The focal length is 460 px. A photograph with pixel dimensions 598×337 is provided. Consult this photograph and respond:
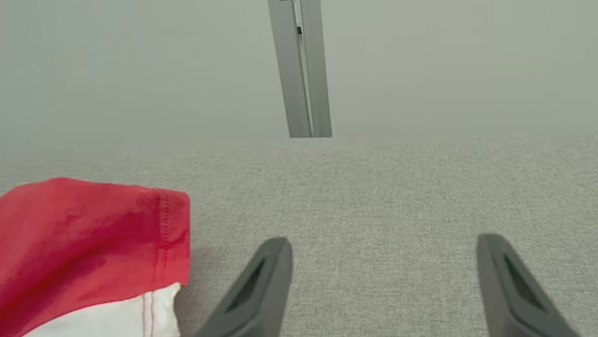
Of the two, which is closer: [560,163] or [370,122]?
[560,163]

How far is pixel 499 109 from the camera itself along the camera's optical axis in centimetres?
73.1

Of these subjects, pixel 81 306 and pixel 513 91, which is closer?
pixel 81 306

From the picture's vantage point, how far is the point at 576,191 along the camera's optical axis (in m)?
0.330

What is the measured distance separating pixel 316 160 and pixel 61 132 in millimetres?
666

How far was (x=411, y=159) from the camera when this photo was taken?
41.9 centimetres

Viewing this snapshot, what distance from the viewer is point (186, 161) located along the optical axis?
45.9cm

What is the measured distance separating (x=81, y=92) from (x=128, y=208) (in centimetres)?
69.2

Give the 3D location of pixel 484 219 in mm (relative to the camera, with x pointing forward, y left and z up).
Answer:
(309, -129, -35)

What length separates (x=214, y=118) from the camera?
846 mm

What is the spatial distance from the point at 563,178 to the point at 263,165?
258 mm

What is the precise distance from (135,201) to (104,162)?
0.776ft

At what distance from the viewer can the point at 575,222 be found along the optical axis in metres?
0.294

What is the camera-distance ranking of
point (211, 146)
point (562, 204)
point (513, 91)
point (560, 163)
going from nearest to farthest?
point (562, 204), point (560, 163), point (211, 146), point (513, 91)

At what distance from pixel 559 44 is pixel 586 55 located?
4.6 centimetres

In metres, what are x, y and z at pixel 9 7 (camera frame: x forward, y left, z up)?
(0.829, 0.462, 0.256)

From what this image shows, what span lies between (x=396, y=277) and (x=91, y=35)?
732 mm

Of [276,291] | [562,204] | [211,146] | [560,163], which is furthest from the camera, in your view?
[211,146]

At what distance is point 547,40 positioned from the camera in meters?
0.671

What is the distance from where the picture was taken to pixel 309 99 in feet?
2.607

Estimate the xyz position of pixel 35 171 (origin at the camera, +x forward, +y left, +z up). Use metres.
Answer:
(0.482, 0.251, -0.004)

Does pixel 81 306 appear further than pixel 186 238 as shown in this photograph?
No

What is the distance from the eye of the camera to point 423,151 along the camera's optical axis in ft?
1.416
